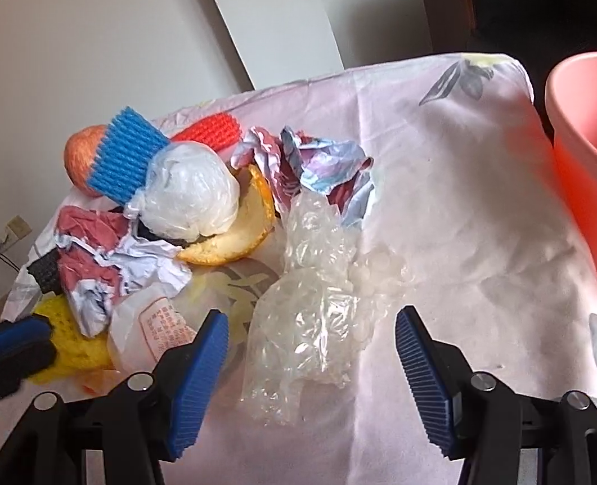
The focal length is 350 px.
distance from the spot at 120,0 to the spot at 302,196 (cm): 100.1
more remote of the spot at 246,34 and the spot at 378,241: spot at 246,34
line length the spot at 378,241 to the spot at 246,34 (cm): 85.7
